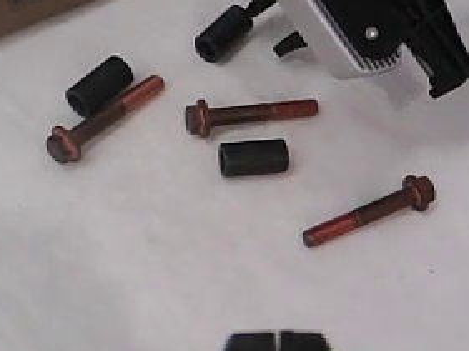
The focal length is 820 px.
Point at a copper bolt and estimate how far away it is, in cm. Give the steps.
Location: (418, 193)
Edge pixels: (319, 245), (433, 184)
Size in the image = √((433 - 319)² + (245 - 184)²) = 129 px
Real size ≈ 6.7 cm
Distance from the camera = focal length · real size / size in the image = 820 · 6.7 / 129 = 42.6 cm
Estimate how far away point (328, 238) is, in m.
0.405
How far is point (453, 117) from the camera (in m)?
0.462
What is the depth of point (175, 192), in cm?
41.4
